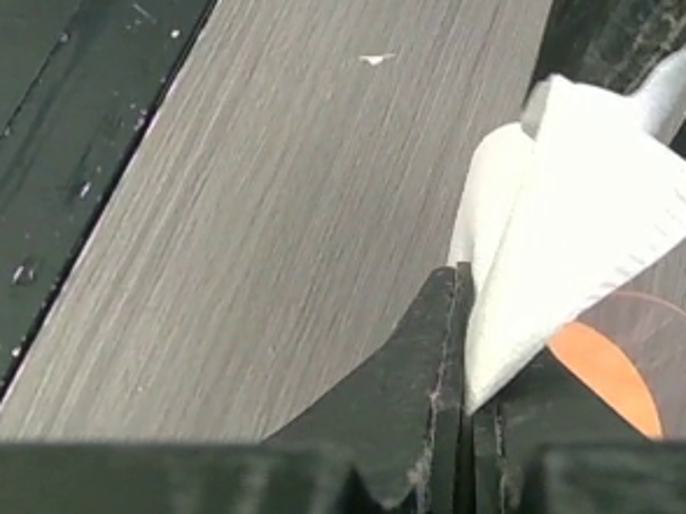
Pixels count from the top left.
What's the 3D distance the counter at (276, 169) to the dripper at (635, 374) in inches? About 10 in
Point (605, 171) is less than 2.1 in from camera, true? No
Which of the dripper at (635, 374) and point (432, 80) is at the greater distance from the camera? Point (432, 80)
Depth estimate for the counter at (276, 169), please. Measure in inches. About 21 in
How far does the coffee filter at (575, 218) lie from the point of view of this shot in inches? About 4 in
